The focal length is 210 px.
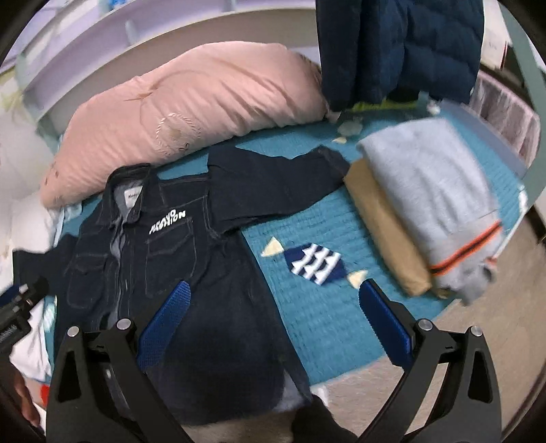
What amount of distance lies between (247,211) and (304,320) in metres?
0.202

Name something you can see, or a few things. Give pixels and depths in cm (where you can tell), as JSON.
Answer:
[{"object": "dark quilted coat", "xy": [403, 47]}, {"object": "teal quilted bedspread", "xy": [327, 317], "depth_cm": 25.9}]

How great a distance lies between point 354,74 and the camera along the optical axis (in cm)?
32.7

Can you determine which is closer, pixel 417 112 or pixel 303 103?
pixel 303 103

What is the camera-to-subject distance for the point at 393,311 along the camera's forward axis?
77mm

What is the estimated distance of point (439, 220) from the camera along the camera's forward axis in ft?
0.721

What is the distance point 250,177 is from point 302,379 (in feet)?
1.150

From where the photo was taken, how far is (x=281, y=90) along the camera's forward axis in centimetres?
42.1

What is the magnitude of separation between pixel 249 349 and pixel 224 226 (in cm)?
20.1

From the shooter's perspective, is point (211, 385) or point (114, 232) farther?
point (114, 232)

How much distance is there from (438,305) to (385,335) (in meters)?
0.275

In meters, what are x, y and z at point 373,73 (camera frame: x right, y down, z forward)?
(0.205, -0.307, 0.314)

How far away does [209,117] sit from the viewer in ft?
1.388

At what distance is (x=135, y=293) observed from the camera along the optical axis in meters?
0.296

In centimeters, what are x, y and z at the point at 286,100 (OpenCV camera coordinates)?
(3.0, -28.6, 43.5)

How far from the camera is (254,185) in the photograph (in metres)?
0.390

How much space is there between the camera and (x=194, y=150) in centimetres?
49.0

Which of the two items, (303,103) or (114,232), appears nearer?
(114,232)
